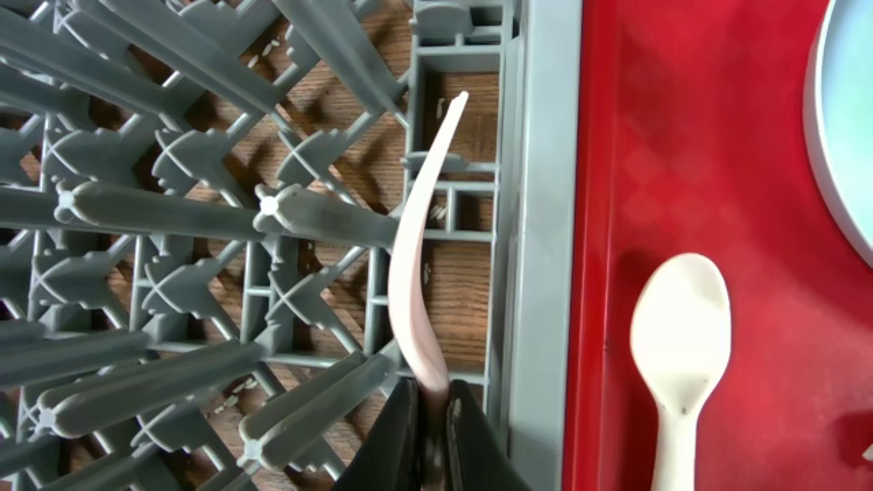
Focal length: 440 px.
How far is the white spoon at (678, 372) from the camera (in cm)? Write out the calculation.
Real size ~ 2.9 cm
Endpoints: (639, 372), (724, 372)
Size in pixels = 724 - 639 = 85 px
Depth = focal length * real size / size in pixels = 440 * 2.9 / 85 = 15.0 cm
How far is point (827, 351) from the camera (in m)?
0.157
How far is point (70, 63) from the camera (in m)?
0.149
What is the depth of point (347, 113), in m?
0.191
